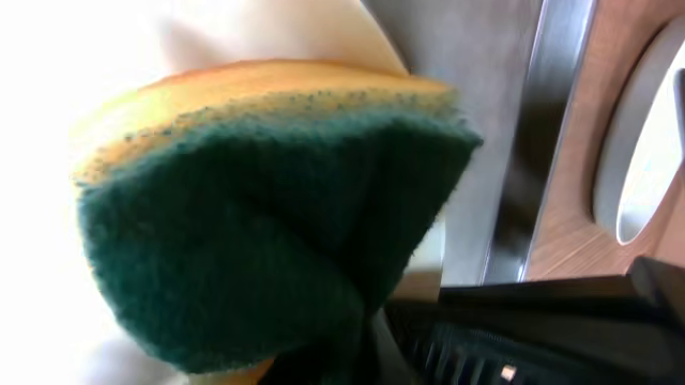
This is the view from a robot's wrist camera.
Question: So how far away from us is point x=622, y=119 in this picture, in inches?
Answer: around 9.0 inches

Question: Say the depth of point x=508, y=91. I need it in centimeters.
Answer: around 13.5 centimeters

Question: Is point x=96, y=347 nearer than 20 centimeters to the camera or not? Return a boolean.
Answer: true

